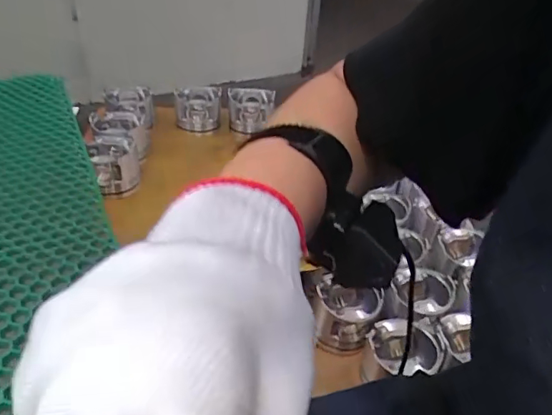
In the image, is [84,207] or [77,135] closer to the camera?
[84,207]

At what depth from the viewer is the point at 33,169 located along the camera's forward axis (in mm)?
426

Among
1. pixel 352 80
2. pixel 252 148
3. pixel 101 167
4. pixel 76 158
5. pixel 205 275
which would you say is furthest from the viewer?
pixel 101 167

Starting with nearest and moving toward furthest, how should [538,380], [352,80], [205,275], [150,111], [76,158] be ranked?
[205,275]
[538,380]
[352,80]
[76,158]
[150,111]

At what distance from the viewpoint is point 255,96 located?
1.282 m

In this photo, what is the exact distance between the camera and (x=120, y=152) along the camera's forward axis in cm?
102.8

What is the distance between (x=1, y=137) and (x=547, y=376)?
47.7 cm

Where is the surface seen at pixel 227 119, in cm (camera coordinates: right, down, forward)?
(-12.1, -22.2, 127.4)

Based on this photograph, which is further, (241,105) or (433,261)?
(241,105)

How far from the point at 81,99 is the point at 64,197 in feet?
5.404

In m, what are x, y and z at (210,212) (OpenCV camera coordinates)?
(-0.025, 0.002, 0.191)

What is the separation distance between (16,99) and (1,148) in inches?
3.89

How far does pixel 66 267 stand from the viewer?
33.4 cm

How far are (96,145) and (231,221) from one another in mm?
917

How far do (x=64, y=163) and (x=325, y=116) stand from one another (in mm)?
249

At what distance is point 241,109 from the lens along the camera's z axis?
1252 millimetres

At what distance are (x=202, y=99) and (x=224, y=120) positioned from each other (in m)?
0.075

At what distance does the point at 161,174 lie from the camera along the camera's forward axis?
119.0 centimetres

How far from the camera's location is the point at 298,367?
150 mm

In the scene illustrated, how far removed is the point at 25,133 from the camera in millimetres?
480

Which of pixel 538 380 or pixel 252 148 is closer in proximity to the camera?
pixel 538 380

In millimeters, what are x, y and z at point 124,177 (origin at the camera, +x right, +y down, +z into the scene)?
(-299, -59, 1002)

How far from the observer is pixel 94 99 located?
1853 millimetres
